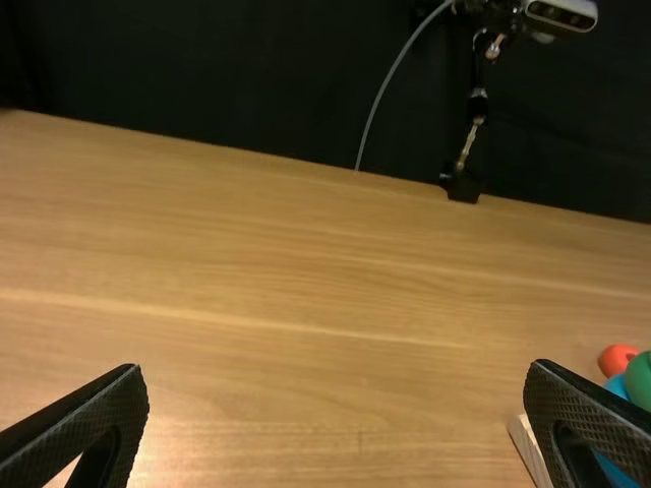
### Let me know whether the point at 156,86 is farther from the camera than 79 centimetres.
No.

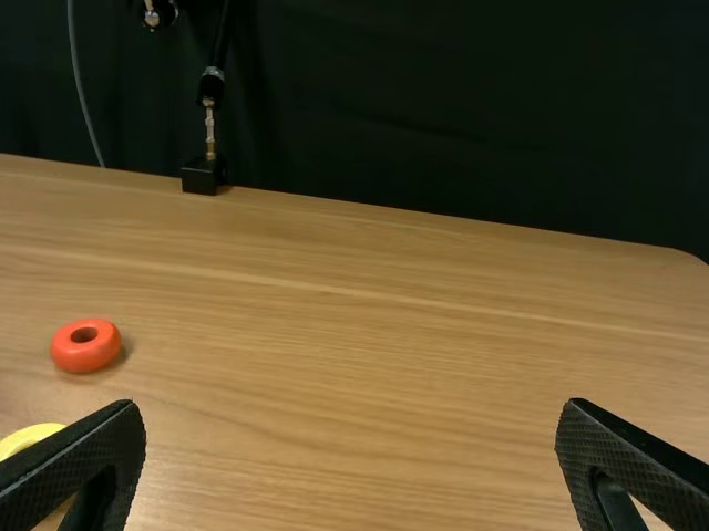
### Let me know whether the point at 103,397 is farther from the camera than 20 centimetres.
Yes.

